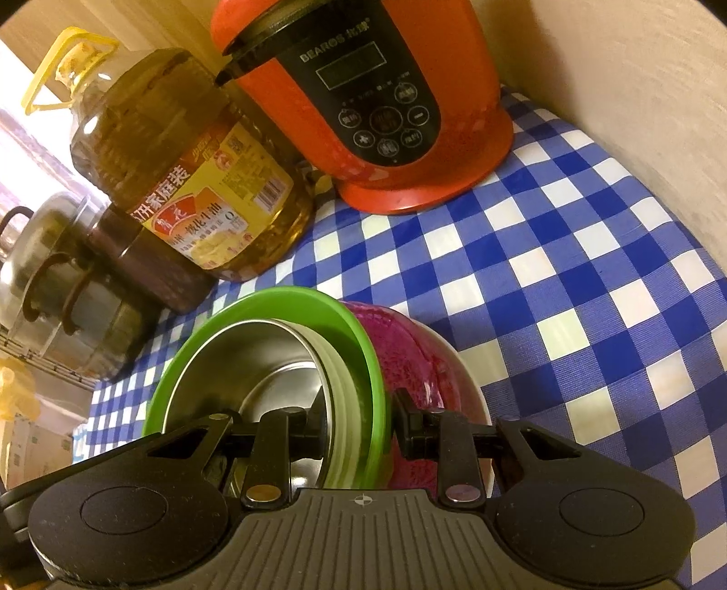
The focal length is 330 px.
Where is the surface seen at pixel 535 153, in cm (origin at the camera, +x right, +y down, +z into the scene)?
(16.0, -14.8, 26.0)

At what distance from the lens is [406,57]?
17.3 cm

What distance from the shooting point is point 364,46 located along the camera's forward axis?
164 millimetres

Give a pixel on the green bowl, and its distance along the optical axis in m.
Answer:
(282, 304), 0.166 m

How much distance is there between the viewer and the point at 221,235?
1.045 ft

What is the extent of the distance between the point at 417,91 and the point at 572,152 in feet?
0.522

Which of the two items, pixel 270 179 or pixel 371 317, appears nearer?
pixel 371 317

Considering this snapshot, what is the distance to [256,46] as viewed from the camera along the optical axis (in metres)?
0.169

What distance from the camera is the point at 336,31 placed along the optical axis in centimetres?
15.4

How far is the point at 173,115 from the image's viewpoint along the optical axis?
9.15 inches

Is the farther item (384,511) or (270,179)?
(270,179)

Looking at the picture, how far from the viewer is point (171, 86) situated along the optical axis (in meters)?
0.219

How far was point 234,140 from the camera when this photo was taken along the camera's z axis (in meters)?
0.280

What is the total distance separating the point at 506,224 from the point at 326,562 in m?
0.259

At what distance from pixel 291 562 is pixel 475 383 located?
14.1cm

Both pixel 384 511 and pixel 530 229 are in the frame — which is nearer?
pixel 384 511

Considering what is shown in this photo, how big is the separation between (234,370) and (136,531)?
134 mm

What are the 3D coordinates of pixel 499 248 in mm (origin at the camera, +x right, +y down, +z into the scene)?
(103, -50, 238)
